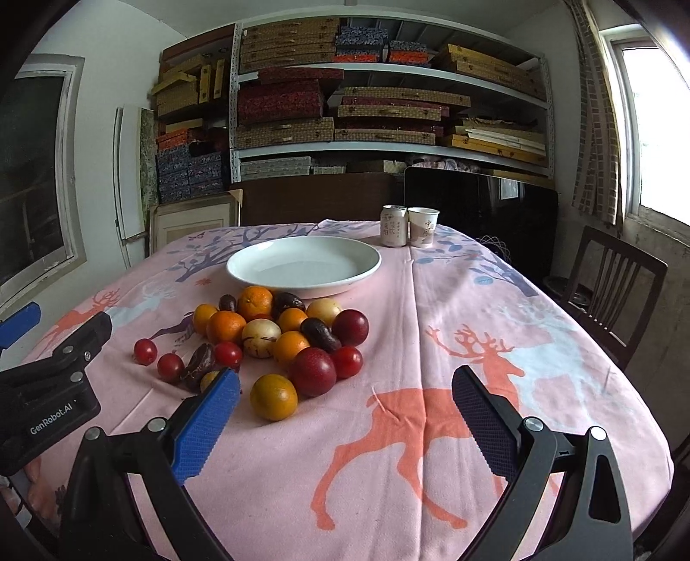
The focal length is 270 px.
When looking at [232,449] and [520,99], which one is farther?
[520,99]

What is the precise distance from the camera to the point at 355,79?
4.003 feet

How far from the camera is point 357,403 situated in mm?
204

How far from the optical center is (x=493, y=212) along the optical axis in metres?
1.191

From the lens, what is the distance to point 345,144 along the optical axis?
3.970ft

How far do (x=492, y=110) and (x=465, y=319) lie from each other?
185.3cm

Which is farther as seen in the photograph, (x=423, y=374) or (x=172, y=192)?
(x=172, y=192)

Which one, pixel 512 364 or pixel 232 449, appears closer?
pixel 232 449

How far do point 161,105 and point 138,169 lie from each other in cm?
45.1

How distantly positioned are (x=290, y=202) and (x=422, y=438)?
1.339 metres

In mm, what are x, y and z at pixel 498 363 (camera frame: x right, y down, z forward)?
(157, 71, 237)

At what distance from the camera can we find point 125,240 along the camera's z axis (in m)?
1.143

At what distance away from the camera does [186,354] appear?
0.257 metres

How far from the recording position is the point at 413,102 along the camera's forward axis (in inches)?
44.14

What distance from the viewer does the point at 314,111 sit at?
3.496ft

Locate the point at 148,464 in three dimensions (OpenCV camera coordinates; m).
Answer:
(-0.052, 0.045, 0.044)

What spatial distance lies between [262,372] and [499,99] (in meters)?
1.985
